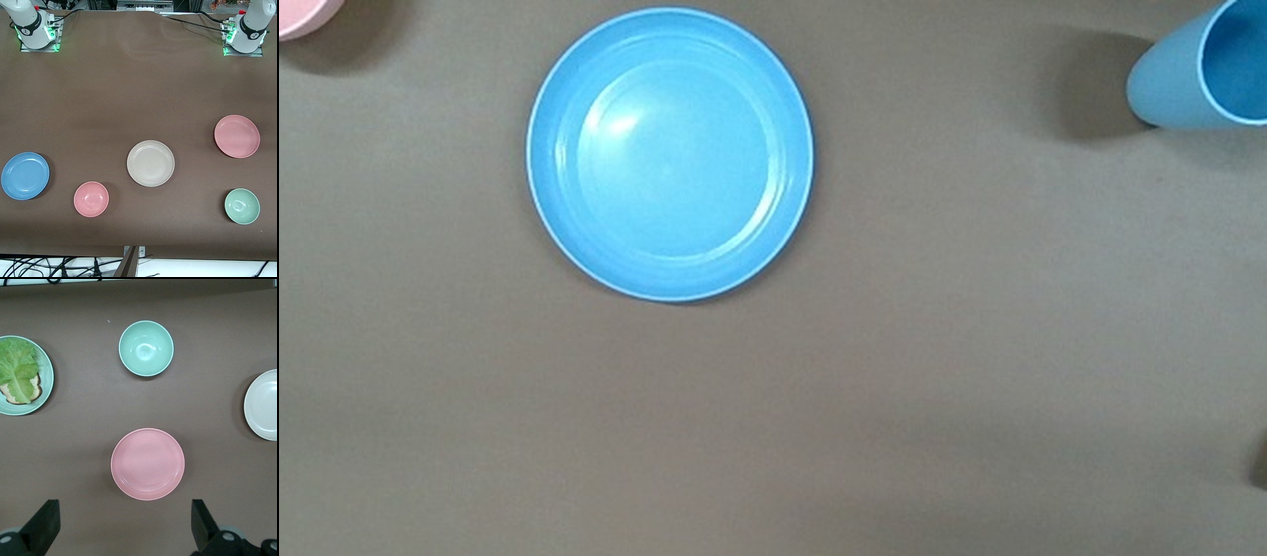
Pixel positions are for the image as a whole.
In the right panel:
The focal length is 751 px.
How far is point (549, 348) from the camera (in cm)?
56.3
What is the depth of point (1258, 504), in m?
0.584
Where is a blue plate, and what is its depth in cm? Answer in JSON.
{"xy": [670, 150], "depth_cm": 53.5}
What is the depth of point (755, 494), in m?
0.581
